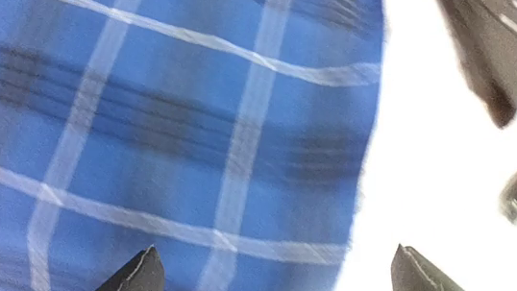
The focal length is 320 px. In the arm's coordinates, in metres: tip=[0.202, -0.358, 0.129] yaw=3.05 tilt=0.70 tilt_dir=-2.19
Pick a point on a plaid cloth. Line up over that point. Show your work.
Plaid cloth: pixel (173, 21)
Going straight down, the gripper lands at: (209, 211)
Offset right in the picture ≈ -0.026 m
Offset up in the picture ≈ 0.126 m
Picture right, in the arm's axes = (cos(yaw), sin(yaw)) = (cos(3.05), sin(3.05)) = (-0.996, 0.091)
Picture up, in the arm's axes = (-sin(yaw), cos(yaw)) = (-0.091, -0.996)
Move = offset right × picture right + offset up × picture up = -0.026 × (-0.996, 0.091) + 0.126 × (-0.091, -0.996) = (0.014, -0.128) m
Goal = tip + move = (0.202, -0.358) + (0.014, -0.128) = (0.216, -0.486) m
Distance to move = √(0.014² + (-0.128)²) = 0.129 m
Lined up to begin with (within 0.02 m)? 0.129 ≥ 0.02, so no
